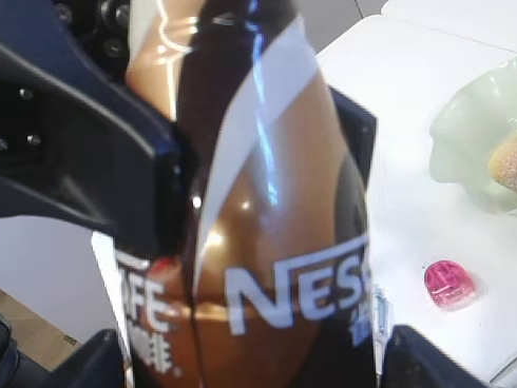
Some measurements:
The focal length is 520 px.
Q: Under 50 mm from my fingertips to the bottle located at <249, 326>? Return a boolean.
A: true
